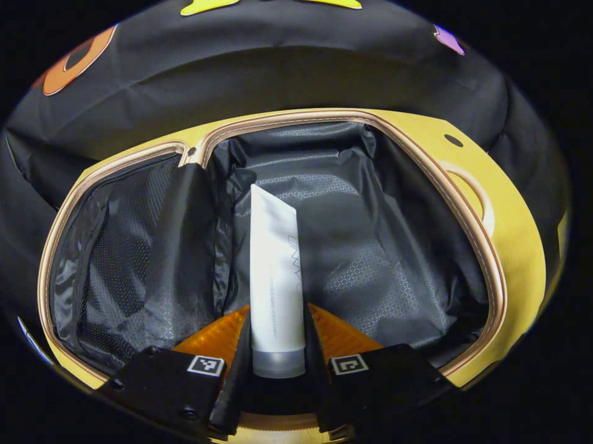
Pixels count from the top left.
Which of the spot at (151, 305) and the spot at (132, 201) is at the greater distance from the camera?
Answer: The farther one is the spot at (132, 201).
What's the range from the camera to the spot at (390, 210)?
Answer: 18.3 centimeters.
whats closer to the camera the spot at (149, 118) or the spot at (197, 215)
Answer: the spot at (197, 215)
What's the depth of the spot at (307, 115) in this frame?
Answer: 19.7 centimeters.
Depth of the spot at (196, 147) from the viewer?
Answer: That's 16.1 centimeters.
